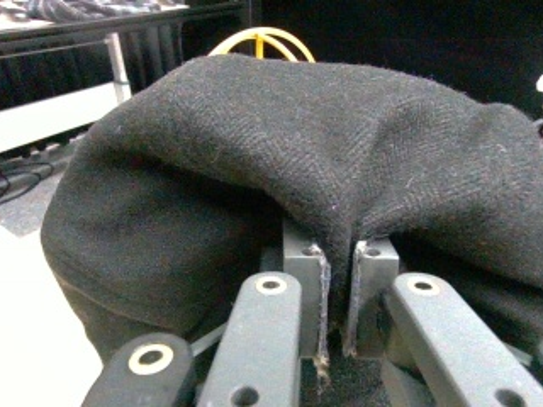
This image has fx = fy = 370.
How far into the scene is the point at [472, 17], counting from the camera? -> ~1.15 metres
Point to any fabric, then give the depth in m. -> [331, 161], 0.08 metres
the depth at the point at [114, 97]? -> ~1.89 metres
